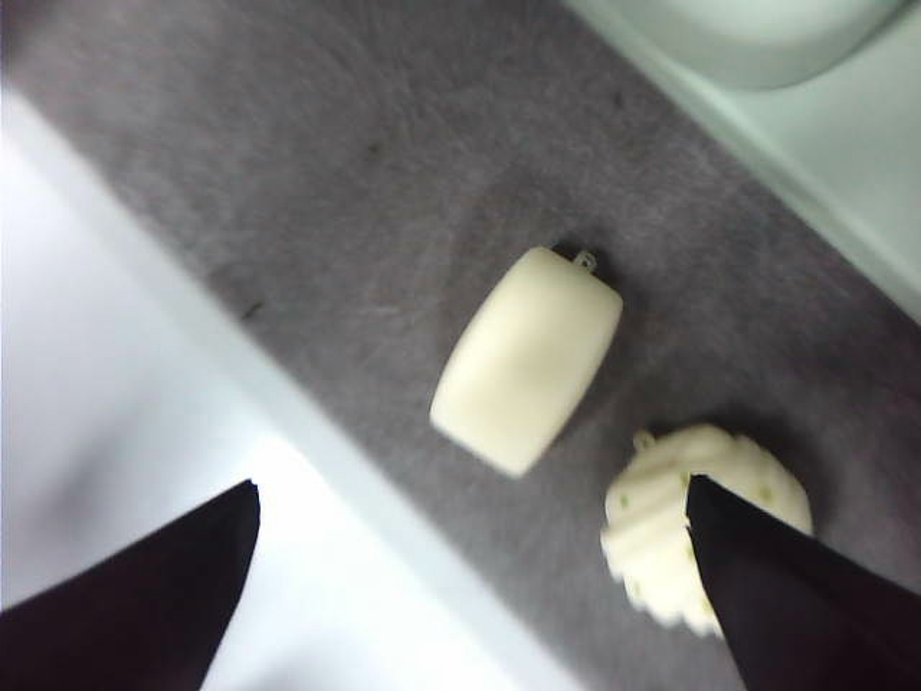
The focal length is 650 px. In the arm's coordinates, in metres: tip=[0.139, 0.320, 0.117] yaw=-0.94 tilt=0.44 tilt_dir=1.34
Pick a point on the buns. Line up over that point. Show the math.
Buns: pixel (528, 362)
Where the gripper would land: (533, 444)
Error right in the picture ≈ -0.001 m
Error up in the picture ≈ 0.023 m
Picture right, in the arm's axes = (cos(yaw), sin(yaw)) = (cos(-0.94), sin(-0.94)) = (0.590, -0.808)
Picture up, in the arm's axes = (-sin(yaw), cos(yaw)) = (0.808, 0.590)
Move = error right · picture right + error up · picture up = -0.001 · (0.590, -0.808) + 0.023 · (0.808, 0.590) = (0.018, 0.014) m
New position = tip + move = (0.139, 0.320) + (0.018, 0.014) = (0.157, 0.334) m
Length of the move = √(0.018² + 0.014²) = 0.023 m
Already lined up (within 0.02 m)? 0.023 ≥ 0.02, so no
